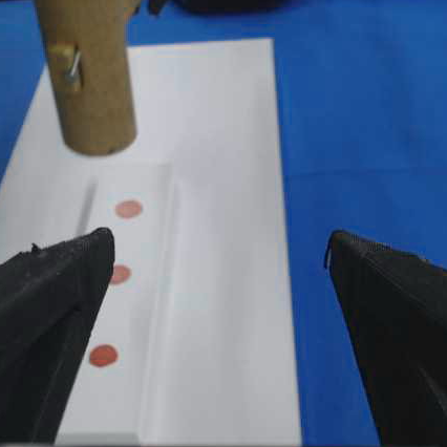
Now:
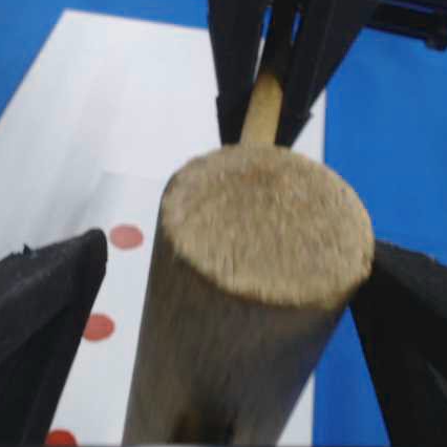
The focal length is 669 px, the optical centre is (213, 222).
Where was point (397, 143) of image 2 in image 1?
[338, 97]
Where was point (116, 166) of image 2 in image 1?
[113, 162]
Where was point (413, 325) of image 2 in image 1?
on the gripper
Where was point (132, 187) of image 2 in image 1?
[128, 172]
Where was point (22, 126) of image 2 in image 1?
[33, 149]
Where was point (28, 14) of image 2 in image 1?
[19, 62]
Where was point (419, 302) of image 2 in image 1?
on the gripper
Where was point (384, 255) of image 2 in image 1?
on the gripper
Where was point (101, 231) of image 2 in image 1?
moved
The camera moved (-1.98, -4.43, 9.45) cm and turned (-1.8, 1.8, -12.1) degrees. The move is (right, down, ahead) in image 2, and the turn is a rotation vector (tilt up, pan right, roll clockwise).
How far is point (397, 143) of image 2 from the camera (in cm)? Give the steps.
Same point in image 1: (338, 97)
Lens distortion: small
Without the rotation = (338, 97) rotated by (1.8, -1.8, 12.1) degrees = (343, 103)
Shift in x = 343 - 397 = -54 px
Pixels from centre = 343 - 213 = 130 px
Depth = (focal length · move right - pixels from centre · move ahead) / shift = (669 · (-1.98) - 130 · 9.45) / (-54) = (-1324.62 - 1228.5) / (-54) = -2553.12 / (-54) = 47.3 cm
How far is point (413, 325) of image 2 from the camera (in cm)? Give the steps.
Same point in image 1: it moves with the camera, so can't triangulate
Depth ≈ 11.4 cm
